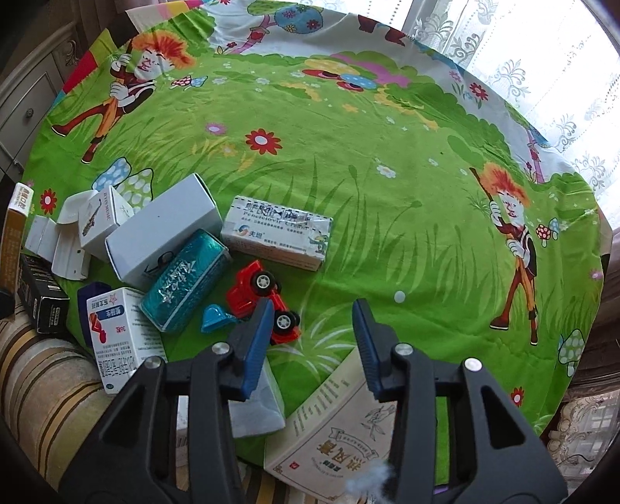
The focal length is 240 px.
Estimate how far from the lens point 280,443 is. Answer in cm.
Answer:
9.8 centimetres
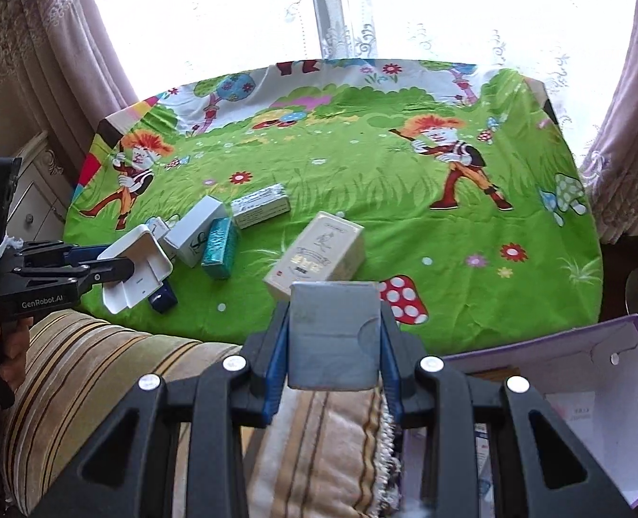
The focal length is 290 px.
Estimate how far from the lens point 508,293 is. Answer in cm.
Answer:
25.6 centimetres
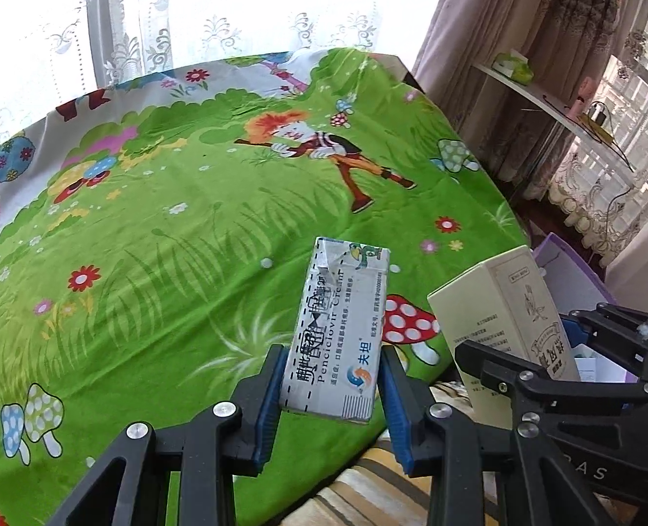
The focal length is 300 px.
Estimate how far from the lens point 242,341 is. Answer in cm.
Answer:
22.1 centimetres
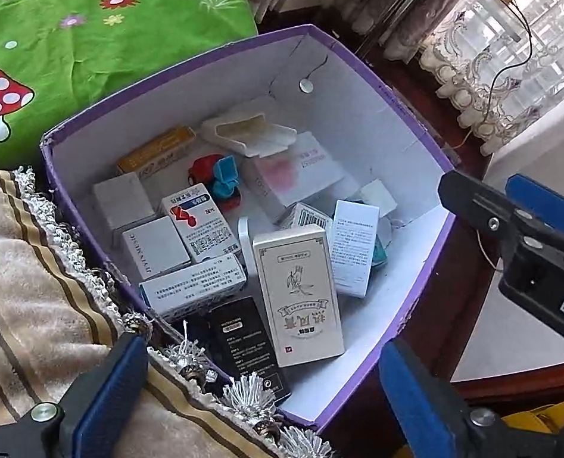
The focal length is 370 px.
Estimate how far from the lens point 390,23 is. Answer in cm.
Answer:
109.9 centimetres
